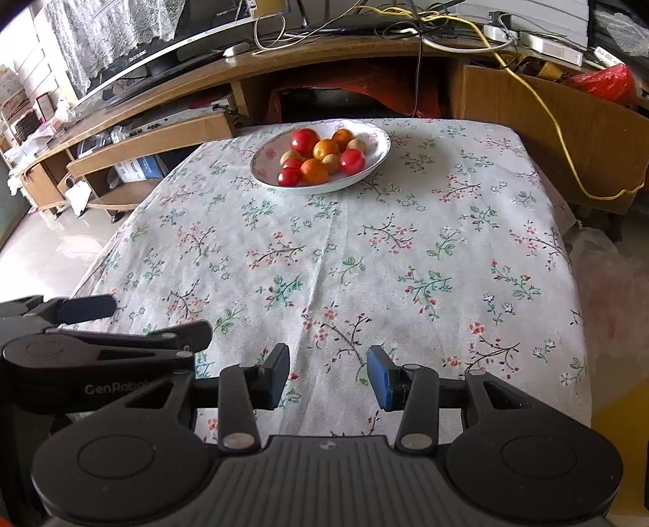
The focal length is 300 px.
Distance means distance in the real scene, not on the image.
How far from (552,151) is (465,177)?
261 mm

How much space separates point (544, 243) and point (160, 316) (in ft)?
1.303

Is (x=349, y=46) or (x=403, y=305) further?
(x=349, y=46)

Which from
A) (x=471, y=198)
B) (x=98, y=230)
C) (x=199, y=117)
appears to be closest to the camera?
(x=471, y=198)

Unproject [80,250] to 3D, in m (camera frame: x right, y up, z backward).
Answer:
(-1.369, 0.176, -1.254)

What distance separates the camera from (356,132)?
400 millimetres

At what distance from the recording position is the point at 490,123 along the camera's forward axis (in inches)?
15.89

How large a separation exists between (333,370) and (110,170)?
1081 millimetres

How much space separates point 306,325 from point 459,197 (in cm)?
22.0

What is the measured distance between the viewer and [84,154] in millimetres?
647

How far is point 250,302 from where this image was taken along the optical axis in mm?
276

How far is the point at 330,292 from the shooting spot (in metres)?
0.269

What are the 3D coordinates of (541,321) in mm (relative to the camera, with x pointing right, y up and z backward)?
(174, -32, -199)

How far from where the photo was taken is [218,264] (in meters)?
0.314

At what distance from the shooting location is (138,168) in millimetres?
757

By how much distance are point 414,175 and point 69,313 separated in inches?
15.16

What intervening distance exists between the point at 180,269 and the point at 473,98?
49.8 centimetres

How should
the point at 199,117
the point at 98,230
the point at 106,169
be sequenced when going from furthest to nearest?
the point at 98,230 > the point at 106,169 > the point at 199,117

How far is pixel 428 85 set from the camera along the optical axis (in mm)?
545

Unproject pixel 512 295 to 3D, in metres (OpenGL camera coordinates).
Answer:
(0.156, -0.011, -0.222)

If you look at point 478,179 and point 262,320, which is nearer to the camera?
point 262,320

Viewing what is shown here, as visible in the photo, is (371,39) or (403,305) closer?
(403,305)

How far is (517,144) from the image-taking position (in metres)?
0.350
